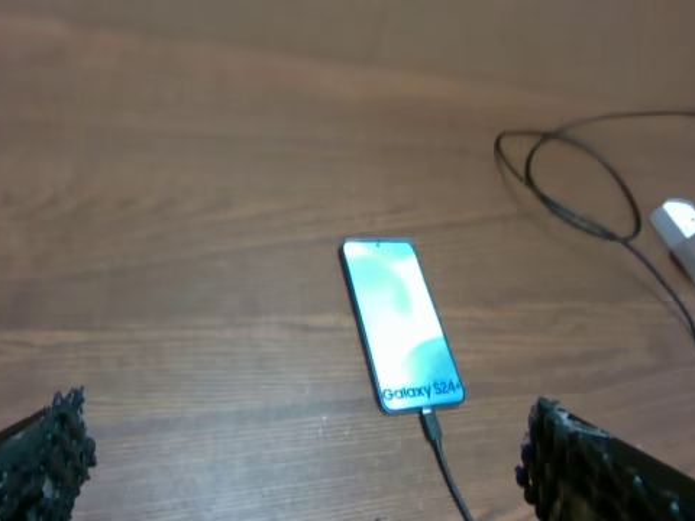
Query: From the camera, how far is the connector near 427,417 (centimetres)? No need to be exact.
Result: The connector near 427,417 sits about 37 cm away.
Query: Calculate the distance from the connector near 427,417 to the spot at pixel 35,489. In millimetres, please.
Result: Somewhere around 326 mm.
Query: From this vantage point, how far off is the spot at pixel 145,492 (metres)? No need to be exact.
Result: Roughly 0.28 m.
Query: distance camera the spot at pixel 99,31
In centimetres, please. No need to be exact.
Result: I'd estimate 50 cm.
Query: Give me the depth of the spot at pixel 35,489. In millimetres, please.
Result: Estimated at 77 mm.
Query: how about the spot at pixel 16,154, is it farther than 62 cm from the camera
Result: no
